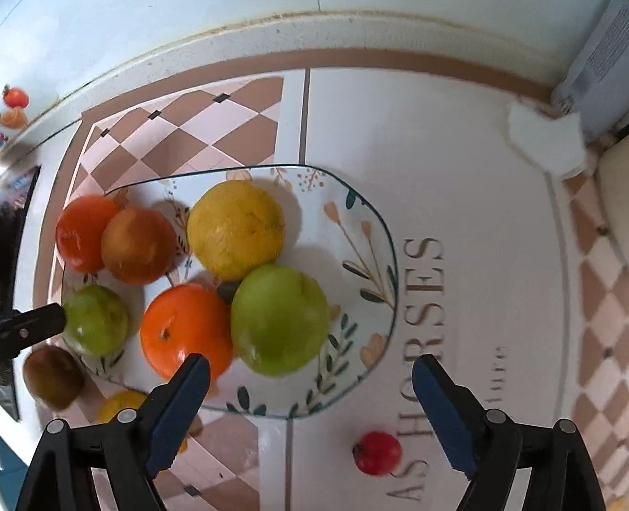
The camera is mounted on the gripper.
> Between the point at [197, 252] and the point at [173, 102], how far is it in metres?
Around 0.211 m.
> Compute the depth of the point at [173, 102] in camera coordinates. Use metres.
Around 0.247 m.
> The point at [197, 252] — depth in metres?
Around 0.150 m.
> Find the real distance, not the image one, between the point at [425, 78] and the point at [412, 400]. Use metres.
Around 0.282 m.
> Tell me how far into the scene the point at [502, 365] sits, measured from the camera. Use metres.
Around 0.162 m.
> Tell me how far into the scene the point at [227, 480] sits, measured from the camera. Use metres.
Around 0.160 m.
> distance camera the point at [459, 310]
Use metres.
Around 0.175 m.
